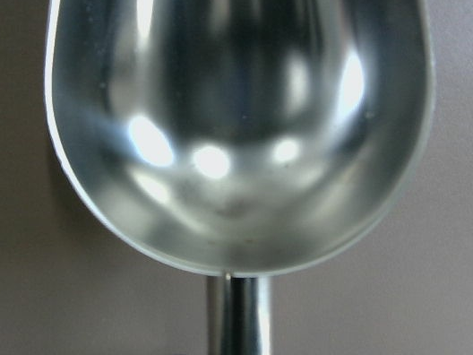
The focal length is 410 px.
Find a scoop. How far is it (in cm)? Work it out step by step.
Location: (238, 86)
Edge pixels: (57, 154), (418, 154)
Size in pixels = 418 - 57 = 361 px
Actual size: about 11.8 cm
Distance = focal length * actual size / size in pixels = 410 * 11.8 / 361 = 13.4 cm
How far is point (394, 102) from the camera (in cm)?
13.5
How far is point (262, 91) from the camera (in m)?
0.129
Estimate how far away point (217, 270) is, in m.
0.110
